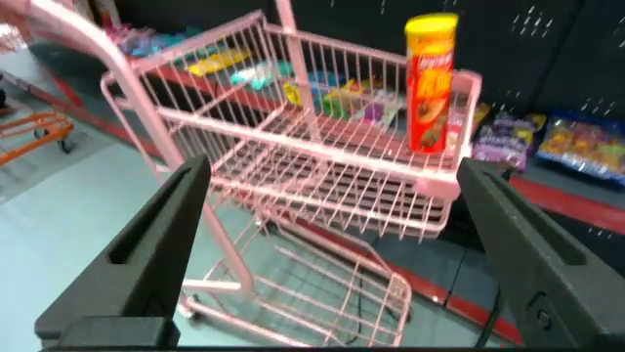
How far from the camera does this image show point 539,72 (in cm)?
78.4

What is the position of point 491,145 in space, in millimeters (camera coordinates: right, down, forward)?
(404, -90, 719)

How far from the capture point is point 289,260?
109.4cm

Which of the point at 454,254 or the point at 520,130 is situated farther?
the point at 454,254

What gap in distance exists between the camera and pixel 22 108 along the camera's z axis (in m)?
2.098

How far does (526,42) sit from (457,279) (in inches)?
25.89

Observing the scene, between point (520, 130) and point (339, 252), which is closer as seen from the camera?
point (520, 130)

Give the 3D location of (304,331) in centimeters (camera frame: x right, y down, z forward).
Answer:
(-2.9, 42.9, 92.3)

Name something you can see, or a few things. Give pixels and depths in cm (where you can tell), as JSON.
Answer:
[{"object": "can", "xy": [431, 83], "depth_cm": 46.8}, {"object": "cart", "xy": [293, 137]}]

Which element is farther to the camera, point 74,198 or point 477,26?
point 74,198

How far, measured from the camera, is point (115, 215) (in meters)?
1.379

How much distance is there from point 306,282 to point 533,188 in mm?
688

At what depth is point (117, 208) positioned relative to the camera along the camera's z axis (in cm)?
140.6

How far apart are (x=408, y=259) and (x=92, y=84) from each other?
7.411 ft

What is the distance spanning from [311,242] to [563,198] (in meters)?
0.721

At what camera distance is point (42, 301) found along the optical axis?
1.103 m

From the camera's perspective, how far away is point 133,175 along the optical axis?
1553 millimetres

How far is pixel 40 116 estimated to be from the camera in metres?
1.838
